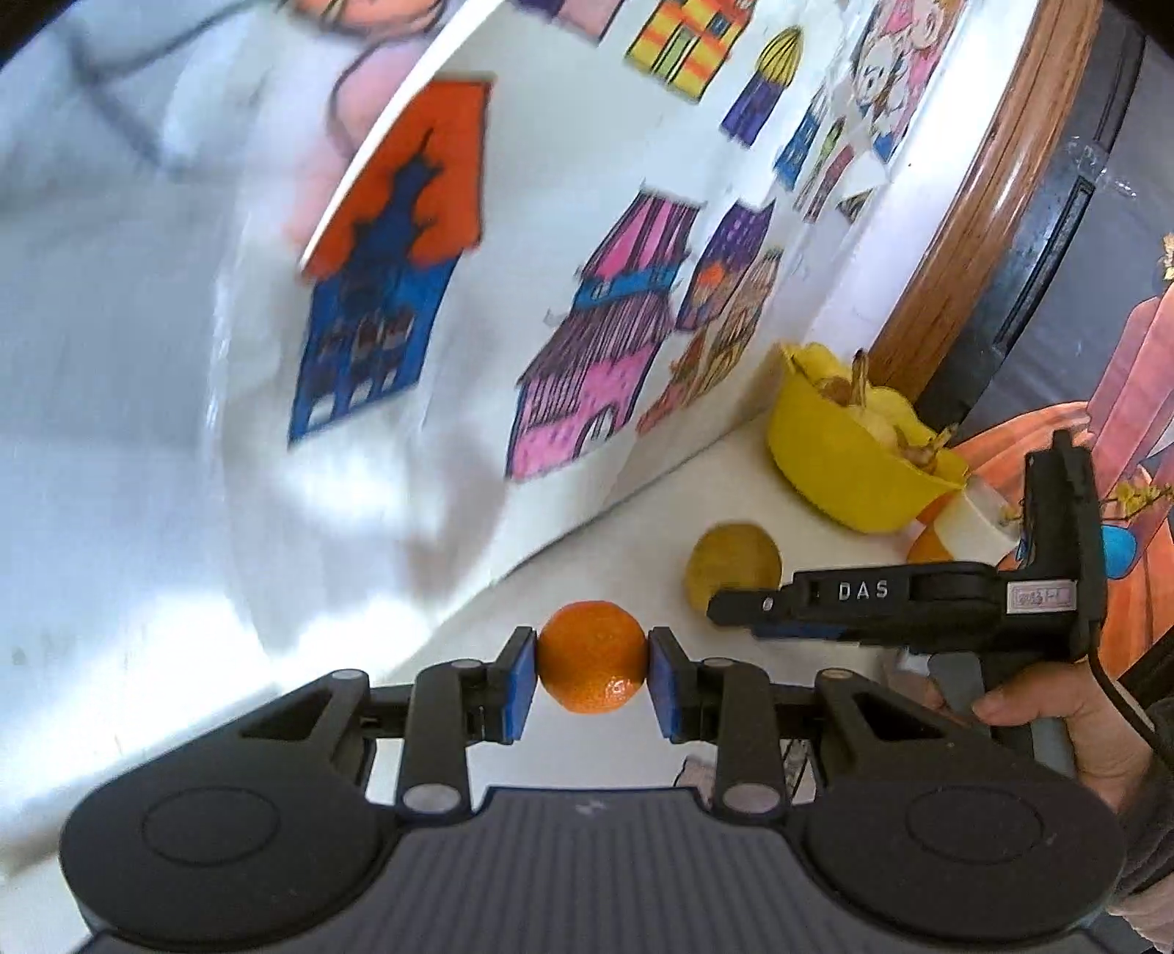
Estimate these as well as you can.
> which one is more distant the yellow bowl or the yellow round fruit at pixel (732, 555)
The more distant is the yellow bowl.
